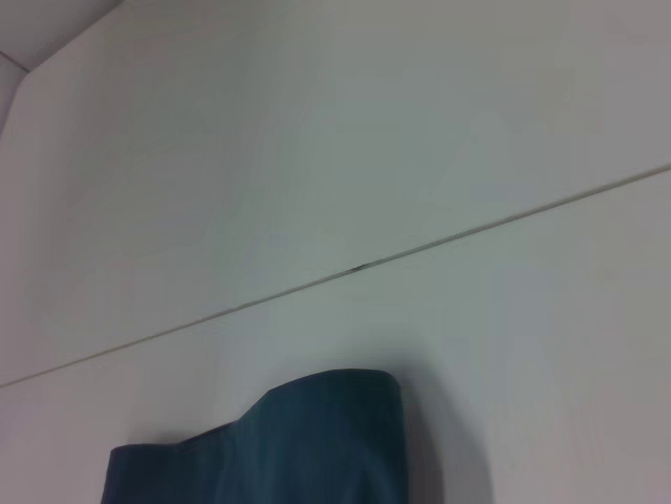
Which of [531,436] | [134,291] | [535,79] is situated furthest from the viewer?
[134,291]

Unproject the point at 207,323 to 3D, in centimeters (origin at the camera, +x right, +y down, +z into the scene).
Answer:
(-11.2, 5.8, 53.0)

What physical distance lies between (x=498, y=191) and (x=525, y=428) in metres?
0.152

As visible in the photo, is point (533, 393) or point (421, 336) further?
point (421, 336)

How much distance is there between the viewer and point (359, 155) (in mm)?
505

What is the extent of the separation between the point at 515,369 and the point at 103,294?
1.470 feet

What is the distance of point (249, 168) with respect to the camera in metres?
0.589

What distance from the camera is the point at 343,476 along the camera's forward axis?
0.354 metres

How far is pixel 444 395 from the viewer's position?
0.374 meters

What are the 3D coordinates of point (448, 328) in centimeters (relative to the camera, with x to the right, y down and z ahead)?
(6.5, 4.5, 39.1)

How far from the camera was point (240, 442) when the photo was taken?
17.24 inches

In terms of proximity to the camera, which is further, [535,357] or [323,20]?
[323,20]

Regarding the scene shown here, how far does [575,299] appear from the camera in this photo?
35.1 cm

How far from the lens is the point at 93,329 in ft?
2.072

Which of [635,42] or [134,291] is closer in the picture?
[635,42]

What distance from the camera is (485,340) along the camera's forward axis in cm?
37.2

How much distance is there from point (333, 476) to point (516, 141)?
0.240 m

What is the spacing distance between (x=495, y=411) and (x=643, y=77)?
0.218m

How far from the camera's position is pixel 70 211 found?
0.773m

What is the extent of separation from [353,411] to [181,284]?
263mm

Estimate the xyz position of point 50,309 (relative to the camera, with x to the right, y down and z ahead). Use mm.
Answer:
(-318, 59, 701)

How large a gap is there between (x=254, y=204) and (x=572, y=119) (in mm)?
276

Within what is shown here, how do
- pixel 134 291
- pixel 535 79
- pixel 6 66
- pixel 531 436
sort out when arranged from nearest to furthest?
pixel 531 436
pixel 535 79
pixel 134 291
pixel 6 66
